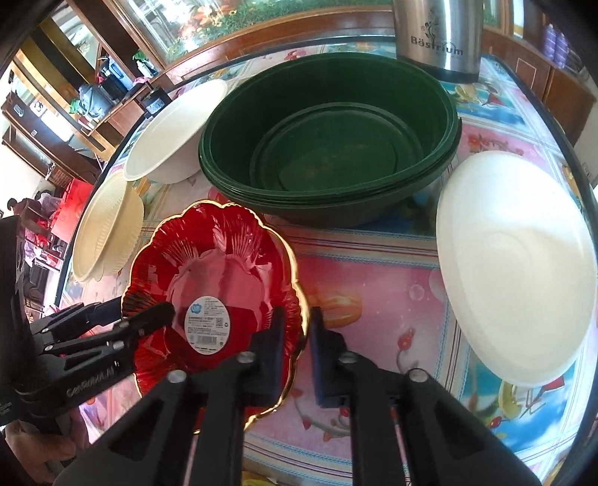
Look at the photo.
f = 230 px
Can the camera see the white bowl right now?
Yes.

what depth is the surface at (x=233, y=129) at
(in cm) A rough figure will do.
Somewhere near 16 centimeters.

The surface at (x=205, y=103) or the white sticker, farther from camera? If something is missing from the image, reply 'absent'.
The surface at (x=205, y=103) is further away.

